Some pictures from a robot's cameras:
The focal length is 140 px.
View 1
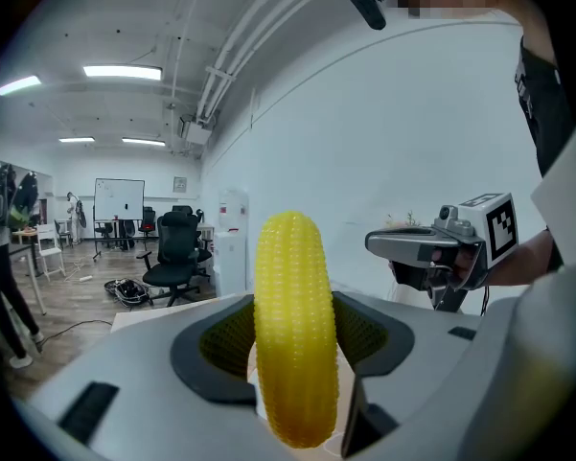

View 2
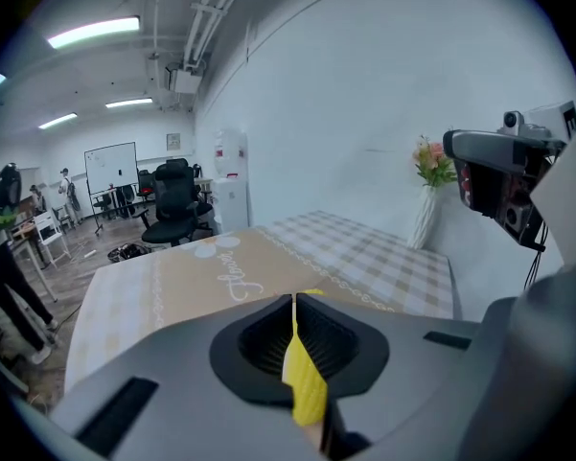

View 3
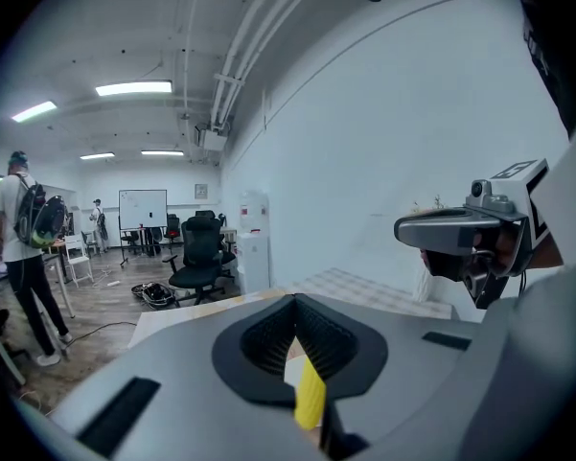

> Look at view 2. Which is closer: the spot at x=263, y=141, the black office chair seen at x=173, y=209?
the spot at x=263, y=141
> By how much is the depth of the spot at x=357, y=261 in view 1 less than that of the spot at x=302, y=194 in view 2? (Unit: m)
0.196m
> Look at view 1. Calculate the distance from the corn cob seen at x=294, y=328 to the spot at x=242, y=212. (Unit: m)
1.564m
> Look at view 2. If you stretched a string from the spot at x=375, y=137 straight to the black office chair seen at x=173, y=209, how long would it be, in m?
1.908m
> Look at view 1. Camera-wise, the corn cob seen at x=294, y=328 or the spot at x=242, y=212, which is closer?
the corn cob seen at x=294, y=328
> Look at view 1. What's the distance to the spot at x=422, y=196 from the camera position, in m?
0.416m
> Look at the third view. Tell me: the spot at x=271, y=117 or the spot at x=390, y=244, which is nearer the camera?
the spot at x=390, y=244
